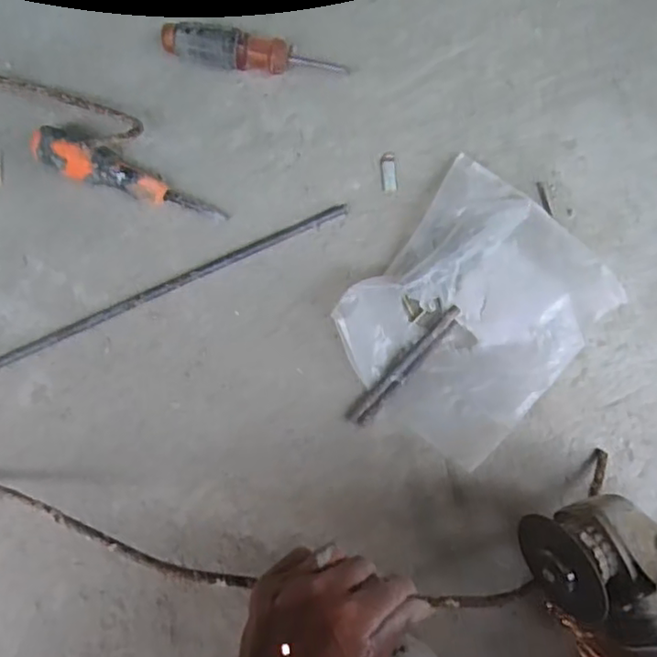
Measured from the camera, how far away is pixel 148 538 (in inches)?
18.40

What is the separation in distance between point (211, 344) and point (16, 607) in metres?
0.240

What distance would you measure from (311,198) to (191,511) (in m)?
0.267

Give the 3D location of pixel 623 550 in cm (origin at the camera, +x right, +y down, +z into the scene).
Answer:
(17.9, 13.4, 37.7)

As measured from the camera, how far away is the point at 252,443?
483mm

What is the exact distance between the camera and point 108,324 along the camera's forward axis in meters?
0.492

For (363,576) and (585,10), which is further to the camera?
(585,10)

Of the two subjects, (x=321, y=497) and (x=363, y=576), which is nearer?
(x=363, y=576)

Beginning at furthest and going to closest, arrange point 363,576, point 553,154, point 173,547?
1. point 553,154
2. point 173,547
3. point 363,576

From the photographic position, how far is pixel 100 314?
491mm

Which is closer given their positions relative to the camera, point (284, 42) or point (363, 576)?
point (363, 576)

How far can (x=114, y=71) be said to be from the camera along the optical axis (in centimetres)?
53.4

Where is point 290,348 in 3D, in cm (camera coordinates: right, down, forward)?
(-3.0, 1.6, 49.3)

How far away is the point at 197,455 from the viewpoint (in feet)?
1.577

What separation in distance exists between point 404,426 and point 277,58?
316mm

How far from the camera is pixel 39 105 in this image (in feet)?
1.722

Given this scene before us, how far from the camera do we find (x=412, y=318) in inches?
19.43

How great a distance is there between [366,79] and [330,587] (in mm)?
403

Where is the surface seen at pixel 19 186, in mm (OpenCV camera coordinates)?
(-257, -118, 517)

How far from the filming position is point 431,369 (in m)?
0.482

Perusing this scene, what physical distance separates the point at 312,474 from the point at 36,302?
262 millimetres

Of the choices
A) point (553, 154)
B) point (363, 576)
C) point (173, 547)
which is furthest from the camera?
point (553, 154)

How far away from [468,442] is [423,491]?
53 millimetres
